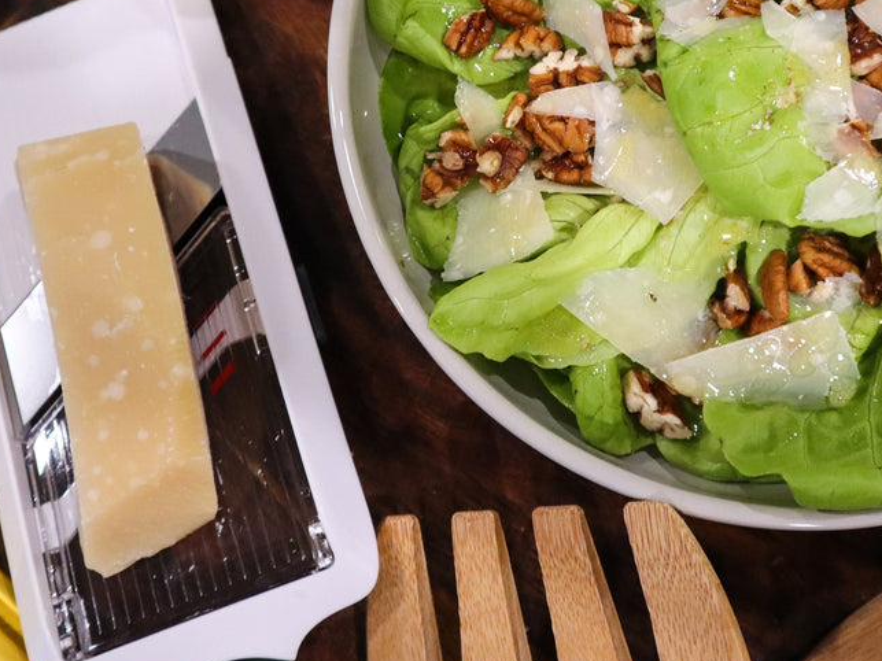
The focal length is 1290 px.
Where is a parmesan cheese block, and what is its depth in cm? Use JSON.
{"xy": [117, 344], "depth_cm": 39.5}
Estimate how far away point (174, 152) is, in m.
0.421
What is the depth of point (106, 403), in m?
0.392
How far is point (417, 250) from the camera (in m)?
0.376
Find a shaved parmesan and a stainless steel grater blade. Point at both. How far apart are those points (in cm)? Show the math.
Shaved parmesan: at (774, 366), depth ~ 34.7 cm
Stainless steel grater blade: at (240, 446), depth ~ 40.5 cm
Difference in the image plane ~ 15.7 cm
Depth difference = 40.5 - 34.7 = 5.8 cm
Distance = sqrt(difference in the image plane**2 + depth difference**2) = sqrt(15.7**2 + 5.8**2) = 16.7 cm
